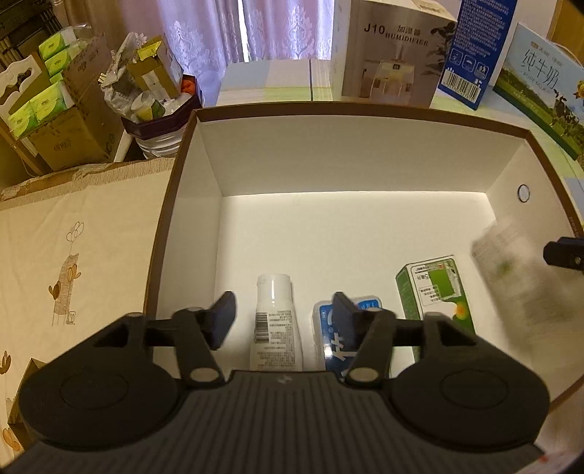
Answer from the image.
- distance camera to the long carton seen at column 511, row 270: 19.1 centimetres
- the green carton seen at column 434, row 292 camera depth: 20.2 centimetres
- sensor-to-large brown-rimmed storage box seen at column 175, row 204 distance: 16.2 centimetres
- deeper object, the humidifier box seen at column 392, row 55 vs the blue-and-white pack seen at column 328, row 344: The humidifier box
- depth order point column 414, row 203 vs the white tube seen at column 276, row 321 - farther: Point column 414, row 203
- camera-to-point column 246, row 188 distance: 28.0 centimetres
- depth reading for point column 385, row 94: 30.9 centimetres
